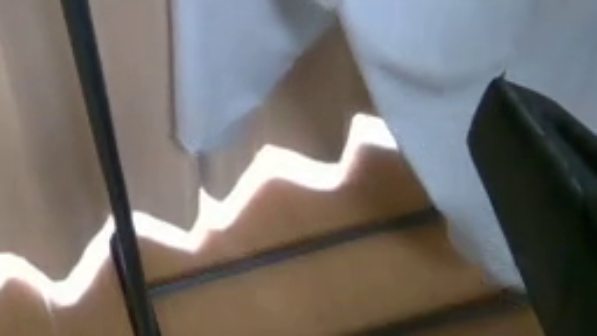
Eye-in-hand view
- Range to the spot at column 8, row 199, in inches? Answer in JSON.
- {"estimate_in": 41.8}
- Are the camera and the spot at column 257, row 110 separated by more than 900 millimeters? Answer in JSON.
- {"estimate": true}
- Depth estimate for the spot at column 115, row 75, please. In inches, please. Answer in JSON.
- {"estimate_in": 38.2}
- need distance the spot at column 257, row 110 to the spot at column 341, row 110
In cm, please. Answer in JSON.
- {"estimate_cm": 16.4}
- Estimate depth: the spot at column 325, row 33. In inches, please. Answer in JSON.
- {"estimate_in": 41.2}
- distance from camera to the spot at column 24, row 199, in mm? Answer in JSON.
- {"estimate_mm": 1061}
